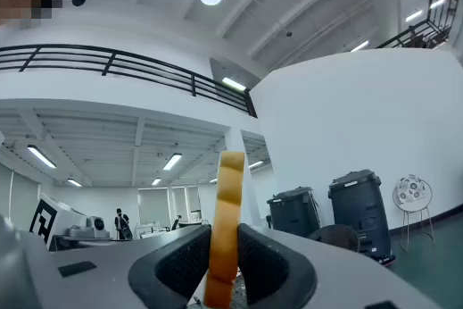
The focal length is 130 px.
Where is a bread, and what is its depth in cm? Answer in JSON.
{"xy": [227, 218], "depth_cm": 10.3}
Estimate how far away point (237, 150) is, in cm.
223.8
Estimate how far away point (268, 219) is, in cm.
303.2
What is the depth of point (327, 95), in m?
1.843
